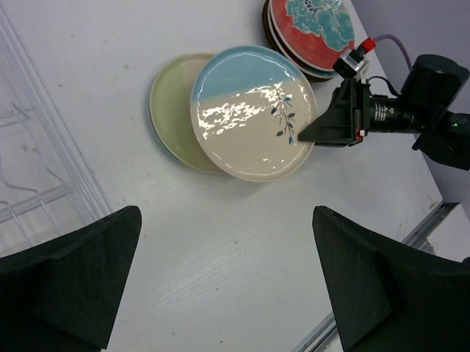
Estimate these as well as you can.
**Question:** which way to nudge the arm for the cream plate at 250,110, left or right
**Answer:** right

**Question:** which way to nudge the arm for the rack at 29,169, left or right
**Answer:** left

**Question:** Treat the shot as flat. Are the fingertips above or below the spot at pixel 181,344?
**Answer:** above

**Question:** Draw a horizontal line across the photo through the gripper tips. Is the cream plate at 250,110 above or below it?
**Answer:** above

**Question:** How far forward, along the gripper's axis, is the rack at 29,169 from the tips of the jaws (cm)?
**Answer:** 15.6 centimeters

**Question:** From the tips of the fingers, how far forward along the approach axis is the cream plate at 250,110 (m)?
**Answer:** 0.280 meters

